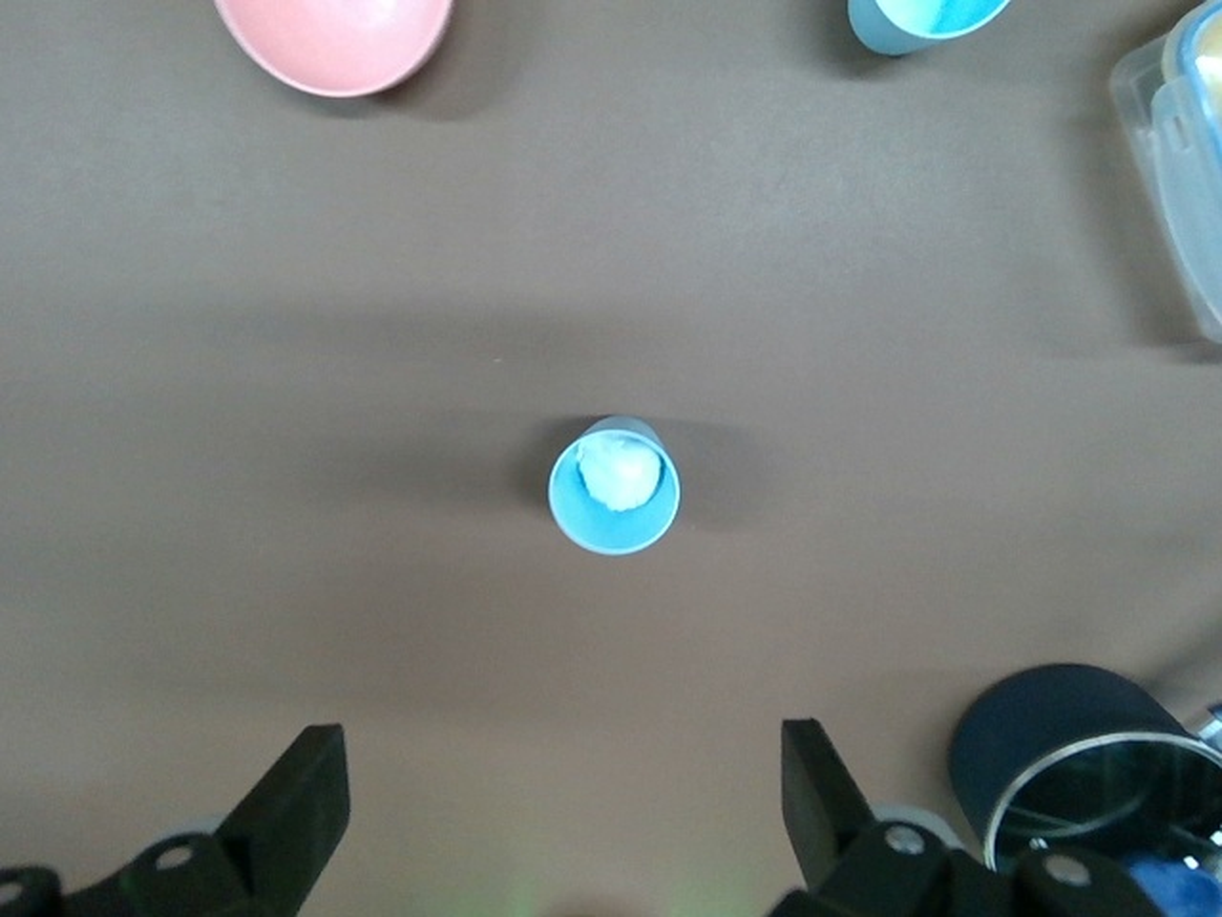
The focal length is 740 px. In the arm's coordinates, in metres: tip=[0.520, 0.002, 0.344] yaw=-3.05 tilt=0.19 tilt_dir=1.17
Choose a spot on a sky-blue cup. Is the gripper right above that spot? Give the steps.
Sky-blue cup: at (604, 530)
Where the gripper would land: (640, 406)
Error right in the picture ~ -0.022 m
Error up in the picture ~ -0.072 m
Picture right, in the arm's axes = (cos(yaw), sin(yaw)) = (cos(-3.05), sin(-3.05)) = (-0.996, -0.091)
Picture up, in the arm's axes = (-sin(yaw), cos(yaw)) = (0.091, -0.996)
Move = error right * picture right + error up * picture up = -0.022 * (-0.996, -0.091) + (-0.072) * (0.091, -0.996) = (0.015, 0.074) m
New position = tip + move = (0.520, 0.002) + (0.015, 0.074) = (0.535, 0.076) m
Distance to move = sqrt(0.015**2 + 0.074**2) = 0.076 m
Lined up (within 0.02 m)? 0.076 >= 0.02, so no
